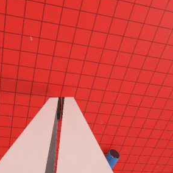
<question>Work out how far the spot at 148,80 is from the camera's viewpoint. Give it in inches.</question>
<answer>6.7</answer>
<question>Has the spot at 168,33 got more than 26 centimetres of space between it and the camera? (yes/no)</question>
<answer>no</answer>
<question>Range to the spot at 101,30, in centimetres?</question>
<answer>14.4</answer>
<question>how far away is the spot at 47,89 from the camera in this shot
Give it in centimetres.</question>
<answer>16.1</answer>
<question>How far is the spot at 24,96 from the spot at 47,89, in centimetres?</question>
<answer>1.7</answer>
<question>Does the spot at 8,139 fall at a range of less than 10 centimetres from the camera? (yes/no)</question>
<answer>no</answer>
